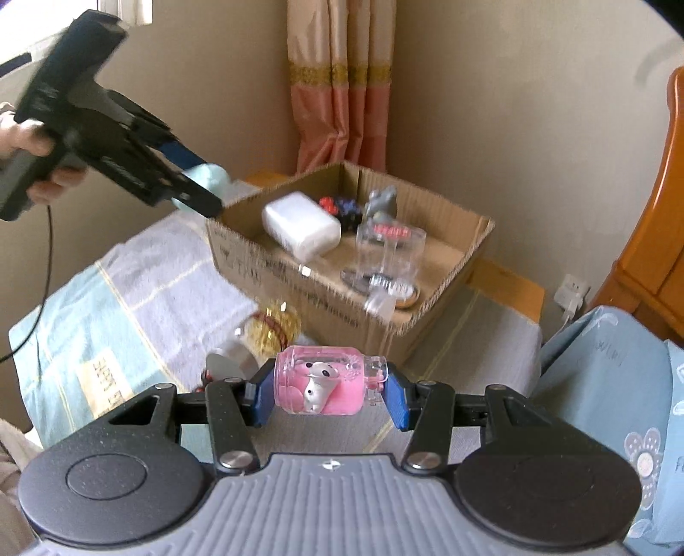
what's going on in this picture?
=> a gripper is holding a little pink bottle-shaped thing in front of a cloth-covered table with an open cardboard box on it, while another black gripper is held up on the left.
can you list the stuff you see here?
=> two black grippers, a small pink bottle-shaped item, a cardboard box with odds and ends in it, a cloth-covered table, a curtain, a wall socket and some blue floral fabric.
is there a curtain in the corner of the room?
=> yes, there is
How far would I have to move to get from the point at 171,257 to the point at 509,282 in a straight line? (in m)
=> 0.468 metres
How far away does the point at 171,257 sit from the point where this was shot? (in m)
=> 0.398 metres
